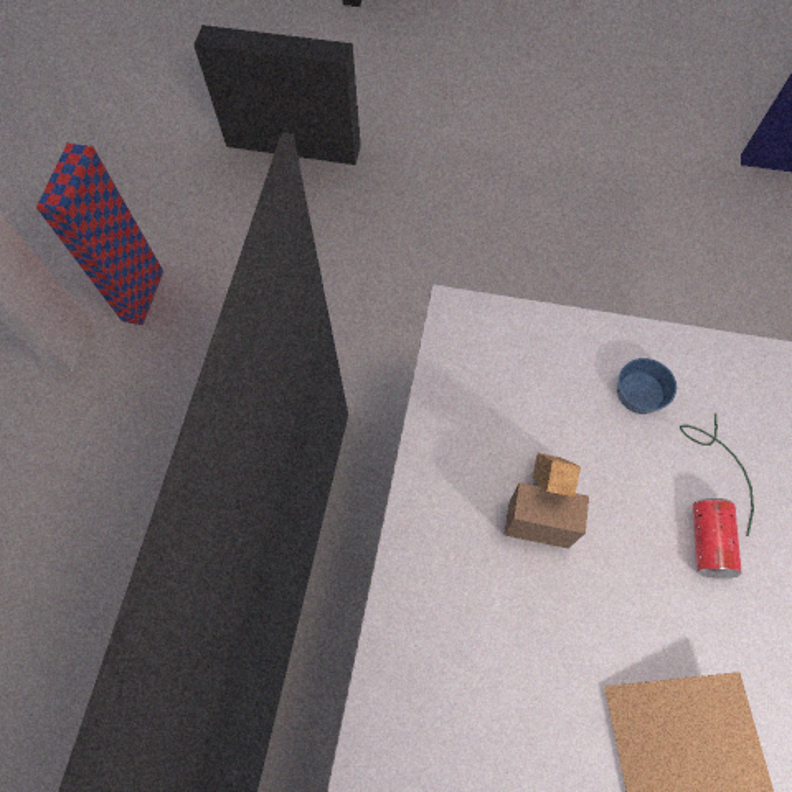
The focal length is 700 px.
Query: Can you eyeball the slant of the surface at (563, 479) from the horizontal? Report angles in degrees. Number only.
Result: 22
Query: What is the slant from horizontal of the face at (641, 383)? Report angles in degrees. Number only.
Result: 1
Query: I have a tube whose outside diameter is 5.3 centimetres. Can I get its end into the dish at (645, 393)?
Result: Yes.
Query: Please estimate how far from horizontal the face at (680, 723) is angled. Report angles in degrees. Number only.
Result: 24
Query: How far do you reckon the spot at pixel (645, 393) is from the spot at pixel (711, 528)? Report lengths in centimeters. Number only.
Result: 27.7
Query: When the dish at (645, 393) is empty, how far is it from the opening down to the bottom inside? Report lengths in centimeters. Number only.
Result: 3.8
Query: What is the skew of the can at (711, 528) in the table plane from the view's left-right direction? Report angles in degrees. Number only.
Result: 85
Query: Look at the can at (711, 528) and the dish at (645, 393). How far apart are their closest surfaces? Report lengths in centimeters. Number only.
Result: 17.1
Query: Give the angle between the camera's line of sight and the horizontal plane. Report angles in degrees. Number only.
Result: 67
